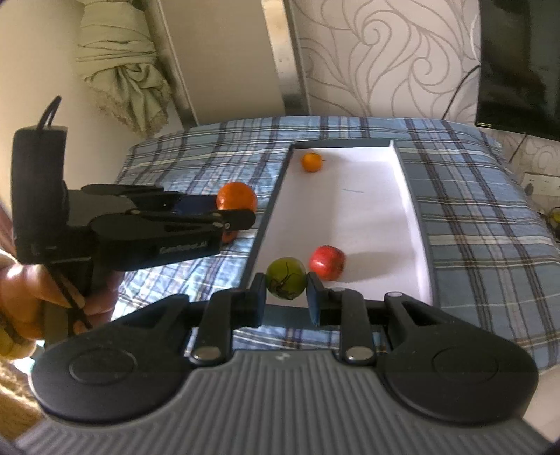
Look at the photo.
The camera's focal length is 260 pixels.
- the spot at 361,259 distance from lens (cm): 27
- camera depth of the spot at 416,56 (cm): 51
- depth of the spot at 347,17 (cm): 49
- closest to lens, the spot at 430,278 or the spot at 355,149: spot at 430,278
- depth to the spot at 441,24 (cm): 42
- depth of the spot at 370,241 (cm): 29
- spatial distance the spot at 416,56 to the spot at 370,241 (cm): 54
